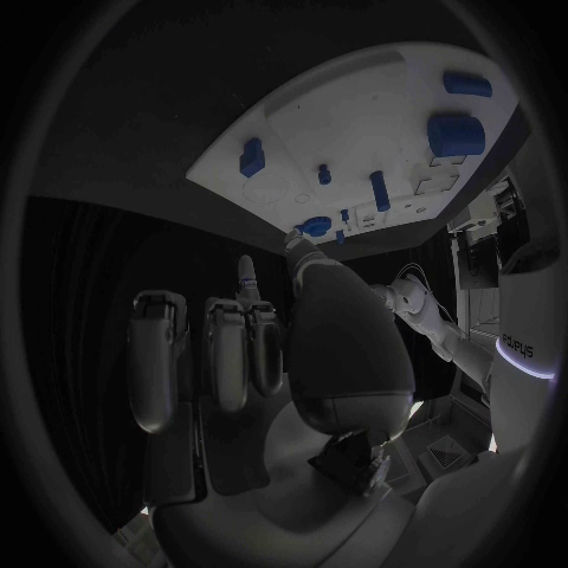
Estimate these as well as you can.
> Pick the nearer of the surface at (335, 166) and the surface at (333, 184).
the surface at (335, 166)
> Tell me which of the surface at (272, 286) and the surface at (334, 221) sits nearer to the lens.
the surface at (334, 221)
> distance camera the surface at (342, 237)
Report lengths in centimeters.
around 38 cm
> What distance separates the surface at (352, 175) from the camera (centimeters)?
around 16 cm
